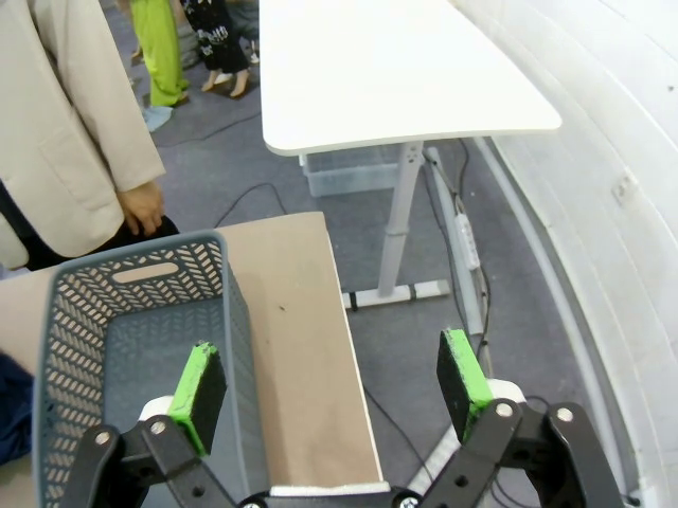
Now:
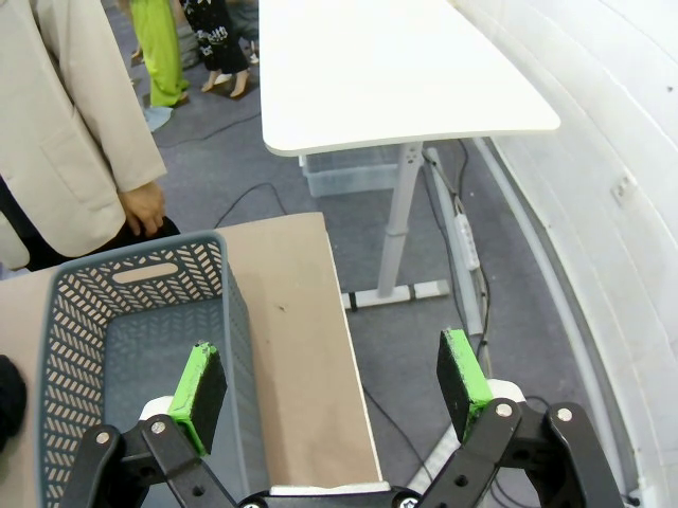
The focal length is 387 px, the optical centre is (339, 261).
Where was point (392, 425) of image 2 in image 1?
[392, 425]
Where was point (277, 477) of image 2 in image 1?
[277, 477]
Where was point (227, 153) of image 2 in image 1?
[227, 153]
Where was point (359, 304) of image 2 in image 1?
[360, 303]
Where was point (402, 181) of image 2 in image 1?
[402, 181]
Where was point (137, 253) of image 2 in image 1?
[136, 253]
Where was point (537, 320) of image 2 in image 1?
[538, 319]
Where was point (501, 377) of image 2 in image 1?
[502, 377]
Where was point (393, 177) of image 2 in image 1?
[393, 176]
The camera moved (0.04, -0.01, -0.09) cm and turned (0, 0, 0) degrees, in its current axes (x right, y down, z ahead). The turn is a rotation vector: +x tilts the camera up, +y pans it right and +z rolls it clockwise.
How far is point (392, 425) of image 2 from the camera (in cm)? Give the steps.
In image 1: (392, 425)
Lens distortion: too large to triangulate
Depth by eye ≈ 119.1 cm
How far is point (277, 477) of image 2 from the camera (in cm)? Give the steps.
In image 1: (277, 477)
Lens distortion: too large to triangulate
Depth by eye ≈ 35.8 cm
